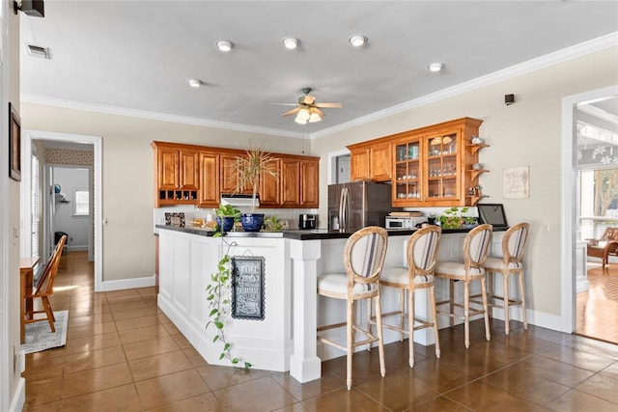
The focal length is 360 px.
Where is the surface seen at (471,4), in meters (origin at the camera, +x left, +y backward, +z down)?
(-1.30, -2.89, -1.62)

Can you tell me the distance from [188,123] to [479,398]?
228 inches

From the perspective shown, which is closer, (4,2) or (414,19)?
(4,2)

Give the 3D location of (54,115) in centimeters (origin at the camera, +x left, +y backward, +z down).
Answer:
(378, -535, -135)

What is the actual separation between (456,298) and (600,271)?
179 inches

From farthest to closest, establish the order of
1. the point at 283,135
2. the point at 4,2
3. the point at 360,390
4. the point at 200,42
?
the point at 283,135
the point at 200,42
the point at 360,390
the point at 4,2

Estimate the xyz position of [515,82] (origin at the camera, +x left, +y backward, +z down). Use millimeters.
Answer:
(-2368, -4137, -1420)

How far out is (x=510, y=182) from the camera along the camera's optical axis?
416 centimetres

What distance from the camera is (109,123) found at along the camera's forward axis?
571 centimetres

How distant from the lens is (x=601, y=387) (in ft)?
8.34

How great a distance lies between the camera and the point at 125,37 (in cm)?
339

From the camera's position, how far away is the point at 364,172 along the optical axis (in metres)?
5.95

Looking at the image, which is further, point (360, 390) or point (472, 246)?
point (472, 246)

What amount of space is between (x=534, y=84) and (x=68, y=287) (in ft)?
23.7

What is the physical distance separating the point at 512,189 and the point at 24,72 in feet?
19.5

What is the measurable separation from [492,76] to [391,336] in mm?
3240

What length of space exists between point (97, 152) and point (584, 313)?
7035 millimetres

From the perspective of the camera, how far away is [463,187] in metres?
4.43

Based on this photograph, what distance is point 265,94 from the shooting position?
503 cm

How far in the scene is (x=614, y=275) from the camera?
20.3 feet

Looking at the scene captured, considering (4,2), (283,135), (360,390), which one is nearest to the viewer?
(4,2)

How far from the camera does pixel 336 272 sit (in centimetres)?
306

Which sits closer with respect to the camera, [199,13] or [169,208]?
[199,13]
